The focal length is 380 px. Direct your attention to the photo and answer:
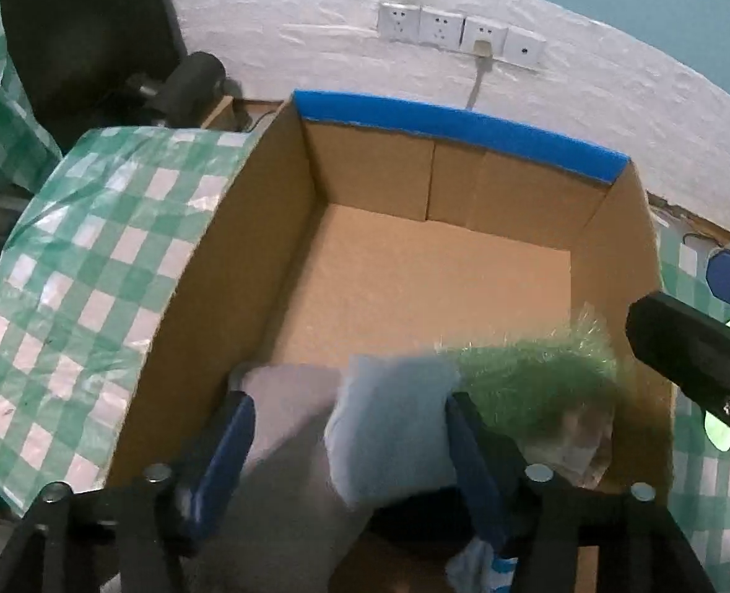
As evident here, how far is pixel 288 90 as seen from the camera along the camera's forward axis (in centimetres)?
83.1

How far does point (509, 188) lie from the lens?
24.3 cm

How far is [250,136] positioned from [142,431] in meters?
0.30

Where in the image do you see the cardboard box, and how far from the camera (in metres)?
(250, 260), 0.219 metres

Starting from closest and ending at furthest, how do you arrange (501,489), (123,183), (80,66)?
(501,489), (123,183), (80,66)

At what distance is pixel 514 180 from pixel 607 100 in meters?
0.67

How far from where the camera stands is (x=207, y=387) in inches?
7.59

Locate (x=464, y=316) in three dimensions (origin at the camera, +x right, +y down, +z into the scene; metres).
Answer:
(0.072, 0.014, 0.267)

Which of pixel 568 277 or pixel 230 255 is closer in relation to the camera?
pixel 230 255

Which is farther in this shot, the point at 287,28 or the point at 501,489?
the point at 287,28

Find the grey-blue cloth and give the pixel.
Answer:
[392,427]

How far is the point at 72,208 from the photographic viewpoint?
0.30m

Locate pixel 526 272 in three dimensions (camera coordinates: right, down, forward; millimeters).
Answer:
(126, -19, 278)

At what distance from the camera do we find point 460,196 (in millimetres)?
267

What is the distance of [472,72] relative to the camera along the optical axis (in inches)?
26.87

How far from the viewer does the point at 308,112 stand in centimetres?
23.0

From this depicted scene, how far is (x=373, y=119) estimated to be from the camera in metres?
0.22

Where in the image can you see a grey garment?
(281, 476)

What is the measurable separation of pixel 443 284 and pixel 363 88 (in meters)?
0.70

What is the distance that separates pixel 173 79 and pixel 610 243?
2.801 ft
